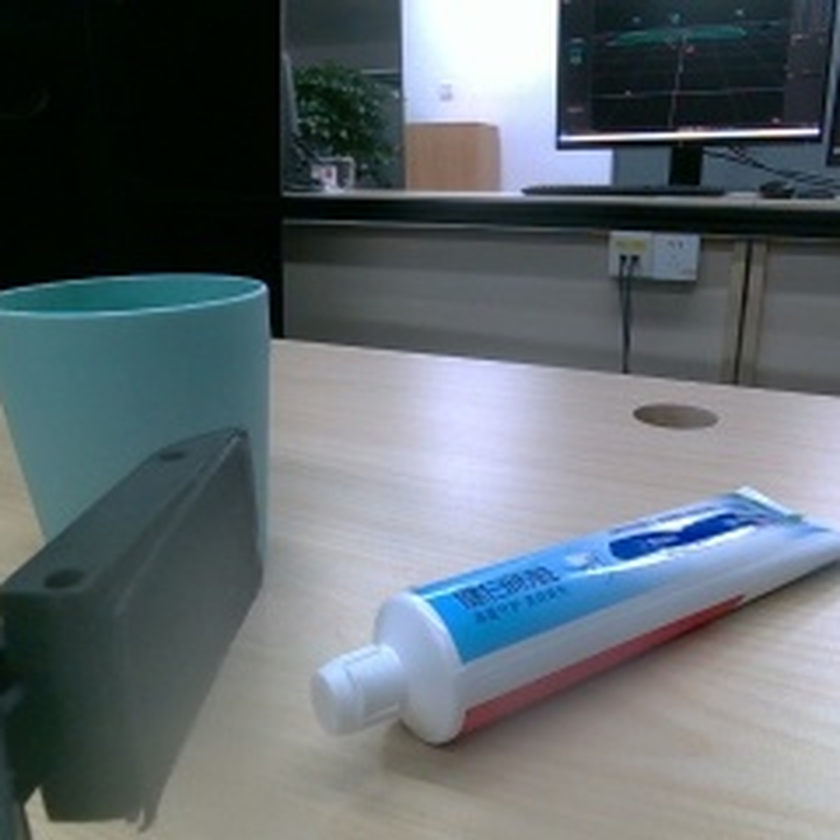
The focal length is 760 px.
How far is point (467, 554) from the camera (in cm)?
28.8
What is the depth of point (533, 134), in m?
2.281
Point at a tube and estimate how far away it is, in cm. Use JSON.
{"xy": [498, 635], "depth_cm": 18.5}
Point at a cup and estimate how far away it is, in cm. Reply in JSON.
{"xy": [127, 358], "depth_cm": 21.0}
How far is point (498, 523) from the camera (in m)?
0.312
